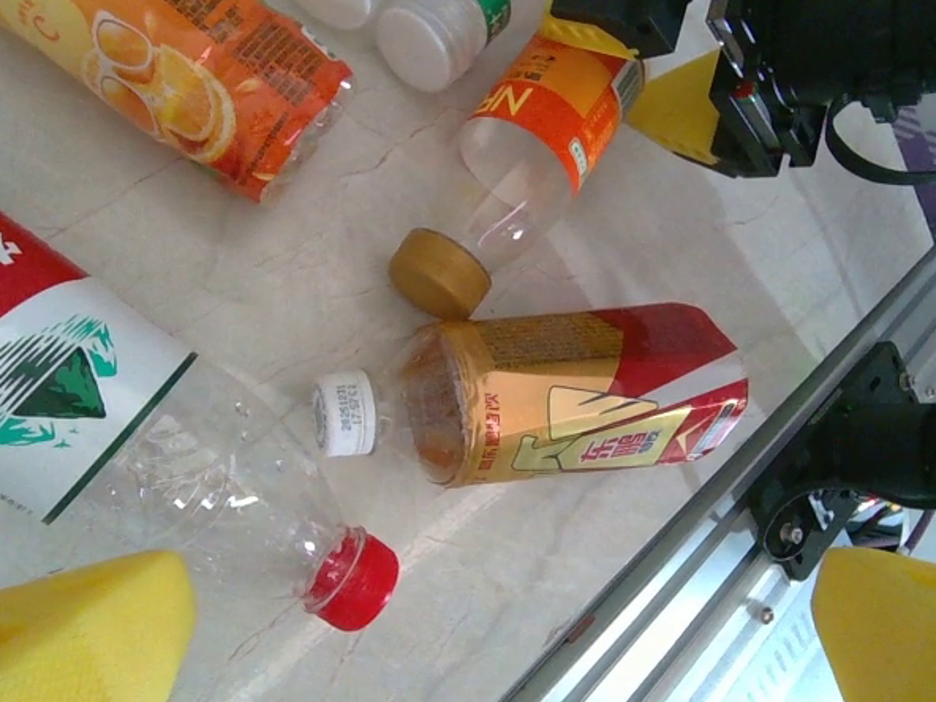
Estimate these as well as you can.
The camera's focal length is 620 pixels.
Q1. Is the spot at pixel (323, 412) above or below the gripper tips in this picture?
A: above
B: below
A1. A

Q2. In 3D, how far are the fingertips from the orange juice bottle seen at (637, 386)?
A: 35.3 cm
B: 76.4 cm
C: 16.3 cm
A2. C

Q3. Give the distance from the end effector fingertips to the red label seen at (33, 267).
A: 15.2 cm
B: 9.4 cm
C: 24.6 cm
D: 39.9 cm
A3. A

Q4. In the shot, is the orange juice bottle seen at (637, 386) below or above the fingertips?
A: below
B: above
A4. B

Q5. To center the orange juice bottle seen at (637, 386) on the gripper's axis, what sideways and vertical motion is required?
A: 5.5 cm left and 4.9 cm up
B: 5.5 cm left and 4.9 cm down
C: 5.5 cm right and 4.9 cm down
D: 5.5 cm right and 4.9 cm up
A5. C

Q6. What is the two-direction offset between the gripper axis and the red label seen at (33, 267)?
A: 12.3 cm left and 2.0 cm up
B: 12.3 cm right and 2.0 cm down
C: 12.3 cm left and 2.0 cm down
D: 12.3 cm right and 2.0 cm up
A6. A

